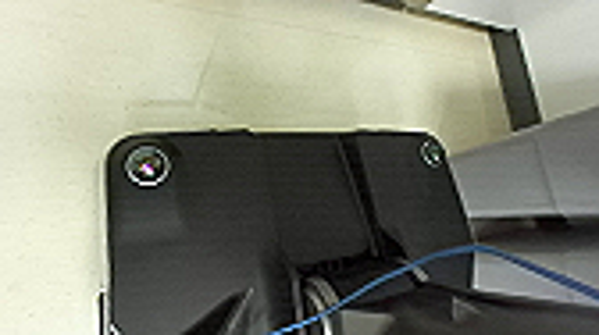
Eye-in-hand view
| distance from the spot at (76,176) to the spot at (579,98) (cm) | 151.7 |
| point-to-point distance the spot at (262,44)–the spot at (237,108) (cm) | 21.6 |
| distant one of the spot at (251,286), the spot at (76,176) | spot at (76,176) |
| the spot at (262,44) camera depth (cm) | 91.2 |
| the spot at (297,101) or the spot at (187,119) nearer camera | spot at (187,119) |
